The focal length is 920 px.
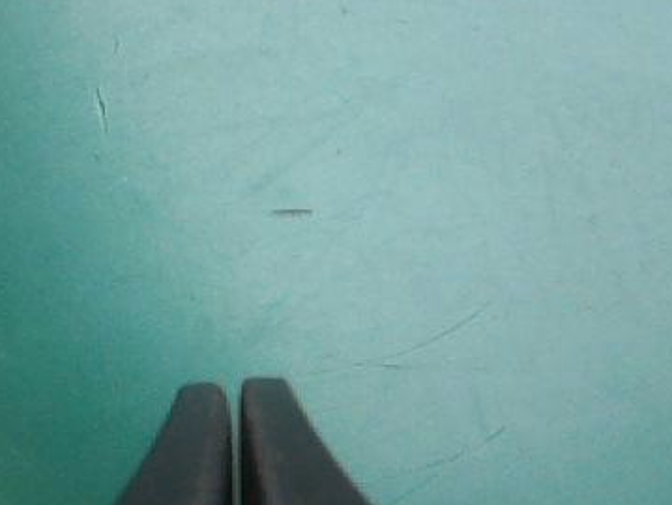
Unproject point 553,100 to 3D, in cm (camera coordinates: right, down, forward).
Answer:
(4.8, -3.4, 21.2)

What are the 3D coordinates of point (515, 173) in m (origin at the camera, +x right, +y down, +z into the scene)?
(0.039, -0.018, 0.209)

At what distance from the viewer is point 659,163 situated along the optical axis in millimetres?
212

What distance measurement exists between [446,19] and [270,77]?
0.138 ft

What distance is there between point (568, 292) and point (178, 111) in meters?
0.093

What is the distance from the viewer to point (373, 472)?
19.6cm

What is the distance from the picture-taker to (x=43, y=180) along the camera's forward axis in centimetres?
19.8

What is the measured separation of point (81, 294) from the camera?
196mm

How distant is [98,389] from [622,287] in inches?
4.46

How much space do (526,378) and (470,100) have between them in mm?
62

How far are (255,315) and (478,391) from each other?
4.9cm

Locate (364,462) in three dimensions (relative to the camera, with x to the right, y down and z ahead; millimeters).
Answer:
(5, 44, 197)

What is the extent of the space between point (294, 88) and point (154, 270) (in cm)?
5.1

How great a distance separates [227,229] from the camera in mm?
201

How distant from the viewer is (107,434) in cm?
19.2

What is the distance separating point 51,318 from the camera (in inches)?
7.65

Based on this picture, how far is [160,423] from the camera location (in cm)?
19.4

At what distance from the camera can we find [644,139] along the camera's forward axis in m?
0.213
